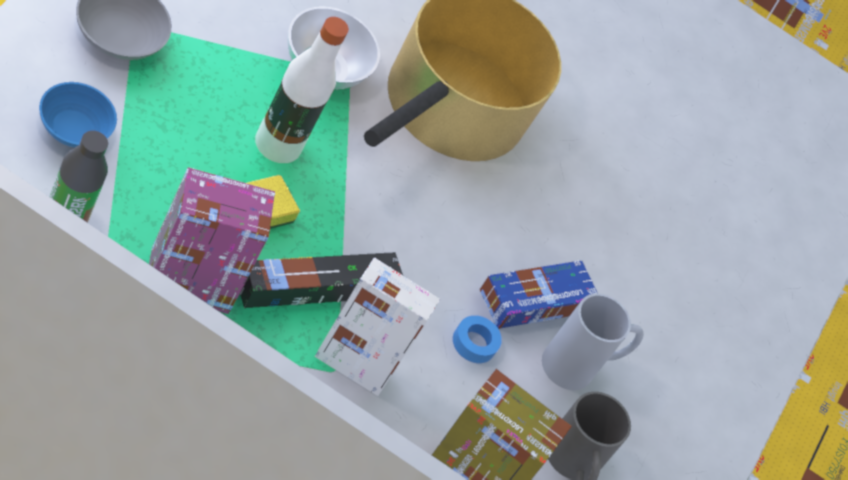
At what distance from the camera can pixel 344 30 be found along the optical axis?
2502 mm

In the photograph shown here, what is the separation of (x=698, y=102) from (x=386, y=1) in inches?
18.14

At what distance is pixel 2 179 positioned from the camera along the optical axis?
5.962 ft

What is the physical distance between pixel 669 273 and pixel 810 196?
0.293m

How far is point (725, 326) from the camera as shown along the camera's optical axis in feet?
9.074

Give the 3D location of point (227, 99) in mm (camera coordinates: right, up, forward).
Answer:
(-245, 175, 2688)

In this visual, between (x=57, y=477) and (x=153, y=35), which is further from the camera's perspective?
(x=153, y=35)

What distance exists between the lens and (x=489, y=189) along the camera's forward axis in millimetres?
2757

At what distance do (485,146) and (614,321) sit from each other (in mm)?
309

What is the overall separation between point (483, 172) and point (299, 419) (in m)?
0.988

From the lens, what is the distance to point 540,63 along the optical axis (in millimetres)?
2814

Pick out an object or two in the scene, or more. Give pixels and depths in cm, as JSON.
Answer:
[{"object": "bottle", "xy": [82, 175], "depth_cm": 239.6}]

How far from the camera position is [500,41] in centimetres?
285.4

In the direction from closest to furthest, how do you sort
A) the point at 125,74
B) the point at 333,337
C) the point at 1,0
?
the point at 333,337 → the point at 125,74 → the point at 1,0

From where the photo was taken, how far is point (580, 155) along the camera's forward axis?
2847mm

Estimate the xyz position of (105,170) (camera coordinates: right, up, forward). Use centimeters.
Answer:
(-35.7, 7.8, 241.3)

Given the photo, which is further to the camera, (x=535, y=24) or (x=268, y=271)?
(x=535, y=24)

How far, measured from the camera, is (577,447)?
8.193ft
